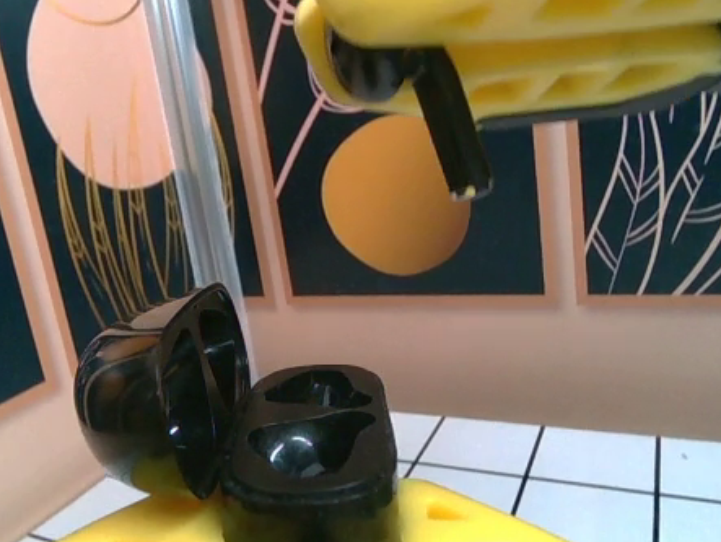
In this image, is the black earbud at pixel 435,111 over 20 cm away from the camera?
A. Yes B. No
B
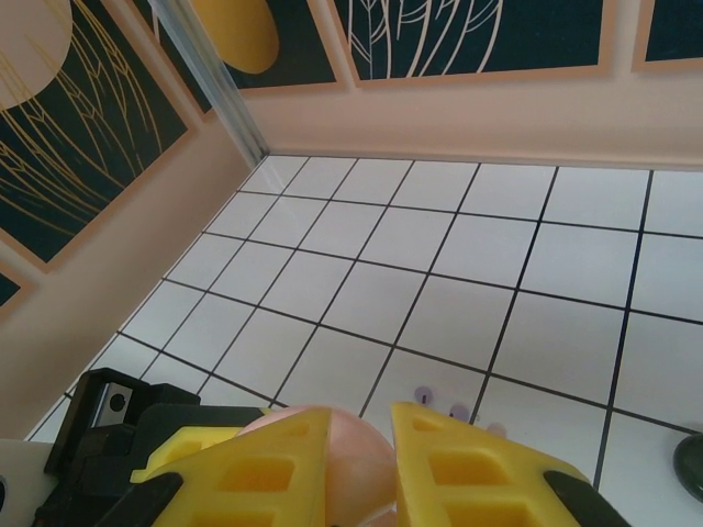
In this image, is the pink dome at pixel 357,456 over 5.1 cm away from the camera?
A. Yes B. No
A
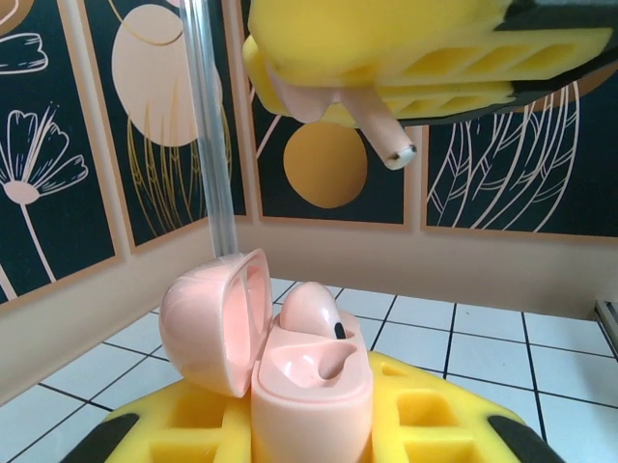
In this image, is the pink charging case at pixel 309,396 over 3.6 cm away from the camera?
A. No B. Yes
B
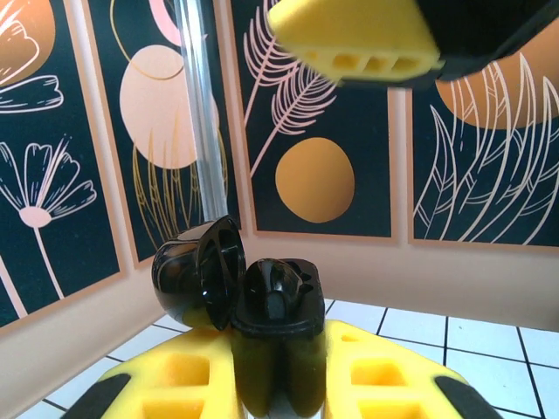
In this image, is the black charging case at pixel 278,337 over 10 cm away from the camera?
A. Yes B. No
B
